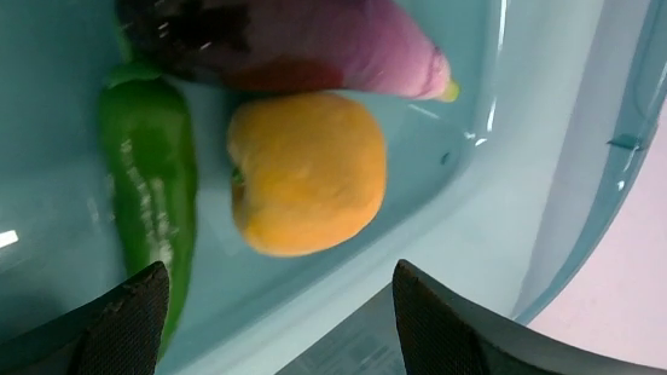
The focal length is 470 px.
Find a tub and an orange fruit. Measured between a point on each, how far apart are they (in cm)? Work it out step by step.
Tub: pixel (570, 162), depth ≈ 41.0 cm
Orange fruit: pixel (307, 172), depth ≈ 16.0 cm
Gap in the image plane ≈ 24.8 cm
Depth gap = 41.0 - 16.0 = 25.0 cm
Distance = sqrt(gap in the image plane^2 + depth gap^2) = sqrt(24.8^2 + 25.0^2) = 35.2 cm
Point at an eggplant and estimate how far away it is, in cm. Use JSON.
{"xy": [280, 35], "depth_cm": 14.1}
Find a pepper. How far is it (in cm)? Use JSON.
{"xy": [150, 180], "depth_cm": 15.0}
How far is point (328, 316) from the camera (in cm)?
27.9
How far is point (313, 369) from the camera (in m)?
0.250
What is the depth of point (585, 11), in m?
0.324
